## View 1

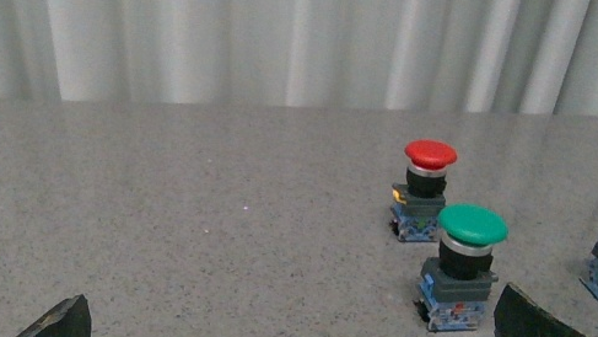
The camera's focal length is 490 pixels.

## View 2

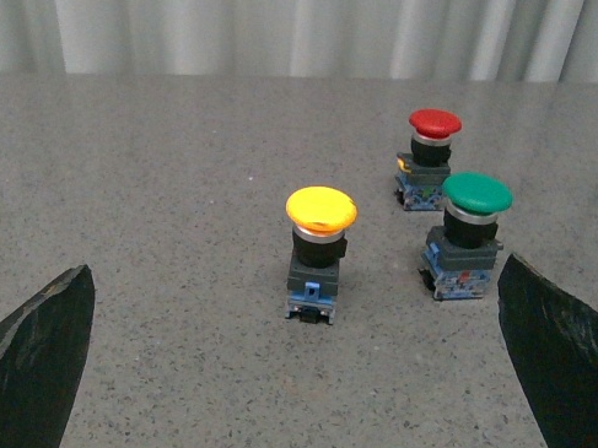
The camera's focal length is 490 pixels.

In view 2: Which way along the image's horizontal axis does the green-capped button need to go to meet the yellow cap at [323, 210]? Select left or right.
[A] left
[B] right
[A]
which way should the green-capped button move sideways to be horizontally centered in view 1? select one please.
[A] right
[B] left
[B]
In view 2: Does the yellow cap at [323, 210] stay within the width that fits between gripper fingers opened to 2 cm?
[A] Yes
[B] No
[B]
